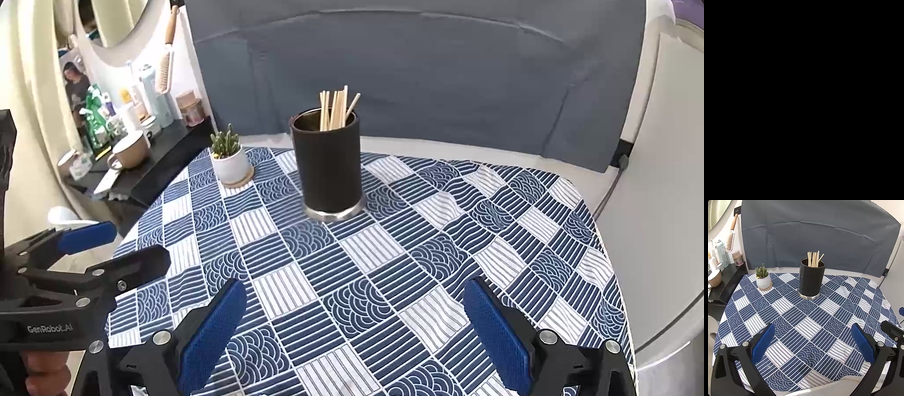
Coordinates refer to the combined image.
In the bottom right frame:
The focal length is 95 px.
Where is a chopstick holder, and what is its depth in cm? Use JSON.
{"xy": [811, 279], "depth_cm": 36.7}
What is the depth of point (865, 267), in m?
0.665
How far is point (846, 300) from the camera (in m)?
0.469
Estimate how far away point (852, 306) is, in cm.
43.9
